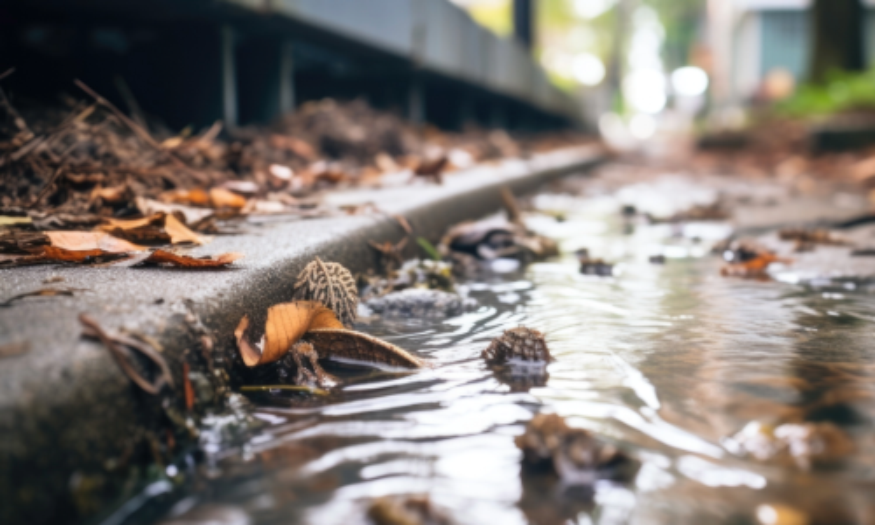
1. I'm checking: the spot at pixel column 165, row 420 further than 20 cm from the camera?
Yes.
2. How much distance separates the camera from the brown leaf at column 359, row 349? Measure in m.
Approx. 0.59 m.
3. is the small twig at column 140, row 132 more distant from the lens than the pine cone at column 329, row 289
Yes.
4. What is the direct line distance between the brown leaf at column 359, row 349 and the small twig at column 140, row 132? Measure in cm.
Approx. 34 cm.
